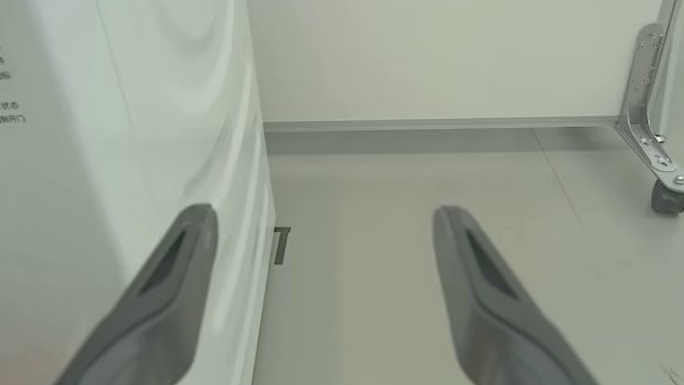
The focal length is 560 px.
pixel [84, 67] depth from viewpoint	9.1 inches
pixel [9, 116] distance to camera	8.8 inches
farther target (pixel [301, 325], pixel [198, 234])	pixel [301, 325]
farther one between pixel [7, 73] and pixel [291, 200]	pixel [291, 200]
